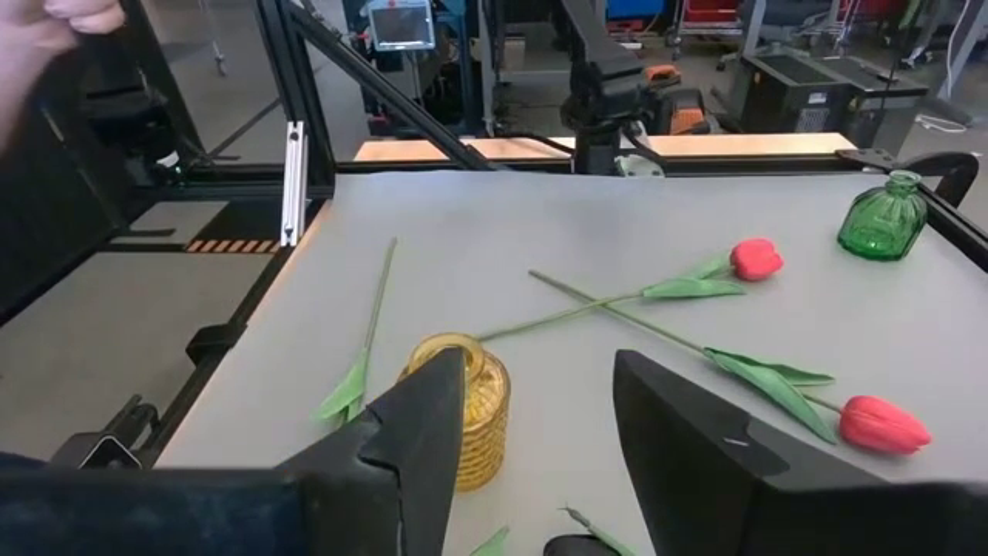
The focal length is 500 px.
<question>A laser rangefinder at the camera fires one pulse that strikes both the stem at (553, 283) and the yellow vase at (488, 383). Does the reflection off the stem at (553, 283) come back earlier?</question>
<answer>No.</answer>
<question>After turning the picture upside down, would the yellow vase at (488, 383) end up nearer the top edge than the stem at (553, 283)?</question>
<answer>Yes.</answer>
